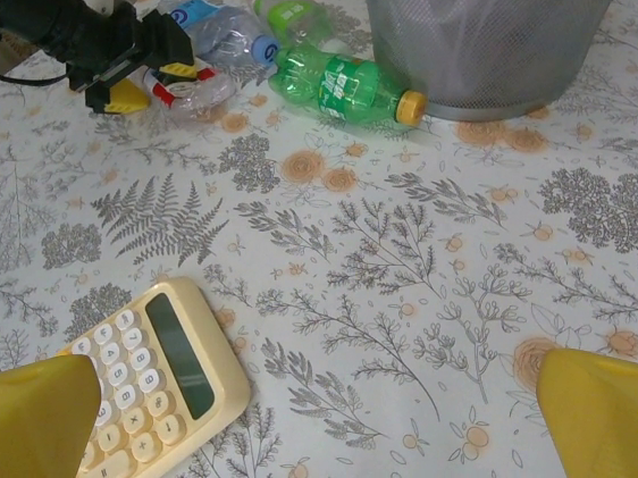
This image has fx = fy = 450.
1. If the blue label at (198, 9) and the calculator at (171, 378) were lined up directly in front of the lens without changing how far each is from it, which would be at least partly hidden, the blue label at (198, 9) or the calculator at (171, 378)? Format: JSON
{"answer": "the blue label"}
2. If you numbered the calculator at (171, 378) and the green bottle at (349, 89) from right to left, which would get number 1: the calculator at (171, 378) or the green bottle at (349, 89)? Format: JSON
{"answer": "the green bottle"}
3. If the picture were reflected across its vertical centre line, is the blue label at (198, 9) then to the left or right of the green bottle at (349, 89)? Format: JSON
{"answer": "right"}
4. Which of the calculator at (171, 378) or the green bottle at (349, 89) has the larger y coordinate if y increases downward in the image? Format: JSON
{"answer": "the calculator"}
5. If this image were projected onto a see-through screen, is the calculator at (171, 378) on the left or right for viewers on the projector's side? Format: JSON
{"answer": "left"}
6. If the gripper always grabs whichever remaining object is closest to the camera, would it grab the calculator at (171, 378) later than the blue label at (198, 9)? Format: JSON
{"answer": "no"}
